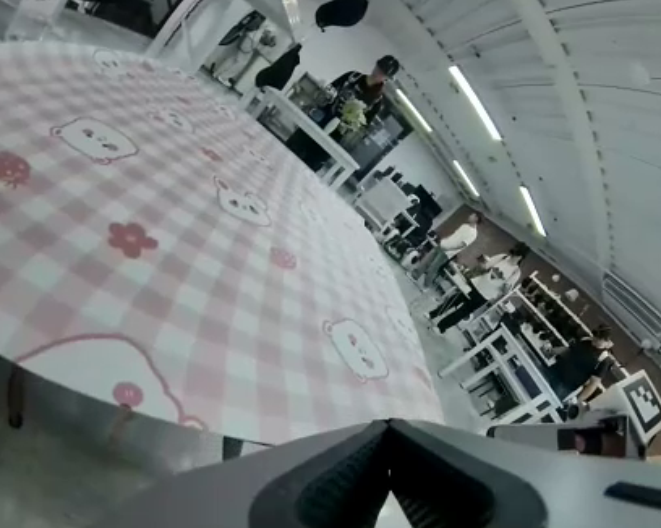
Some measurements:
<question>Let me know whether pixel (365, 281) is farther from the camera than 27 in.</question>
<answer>no</answer>
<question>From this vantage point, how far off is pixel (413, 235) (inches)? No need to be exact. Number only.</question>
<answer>160</answer>
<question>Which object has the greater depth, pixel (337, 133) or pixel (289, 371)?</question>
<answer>pixel (337, 133)</answer>
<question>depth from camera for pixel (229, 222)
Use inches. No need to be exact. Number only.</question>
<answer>10</answer>
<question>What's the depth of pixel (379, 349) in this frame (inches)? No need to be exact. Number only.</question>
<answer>11</answer>
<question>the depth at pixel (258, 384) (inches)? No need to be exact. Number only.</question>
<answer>5</answer>
